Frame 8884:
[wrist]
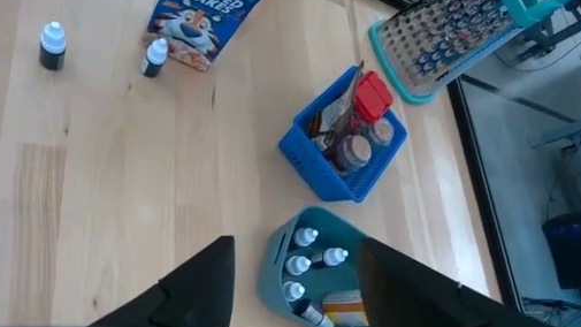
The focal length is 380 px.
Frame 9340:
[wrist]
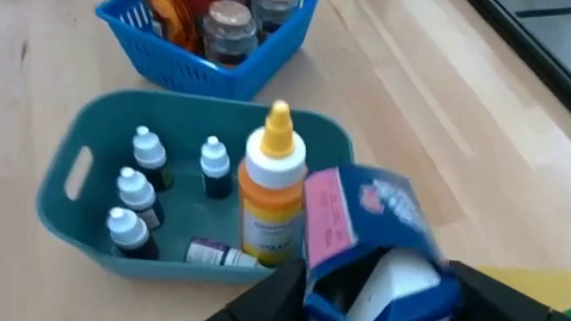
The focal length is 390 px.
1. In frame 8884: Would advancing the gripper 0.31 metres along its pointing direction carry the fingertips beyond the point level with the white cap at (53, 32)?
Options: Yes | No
Yes
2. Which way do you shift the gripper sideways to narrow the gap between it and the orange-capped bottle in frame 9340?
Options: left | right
left
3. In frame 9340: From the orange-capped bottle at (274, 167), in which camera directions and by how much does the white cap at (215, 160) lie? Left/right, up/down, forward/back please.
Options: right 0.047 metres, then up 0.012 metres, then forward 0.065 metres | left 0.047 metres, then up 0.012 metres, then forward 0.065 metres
left 0.047 metres, then up 0.012 metres, then forward 0.065 metres
